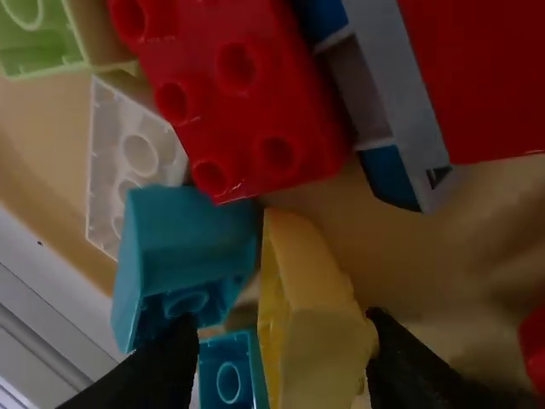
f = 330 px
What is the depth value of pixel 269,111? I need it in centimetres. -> Estimated at 6 cm.
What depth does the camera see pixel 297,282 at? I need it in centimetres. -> It's 7 cm away.
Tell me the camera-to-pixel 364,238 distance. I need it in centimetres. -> Depth: 9 cm.
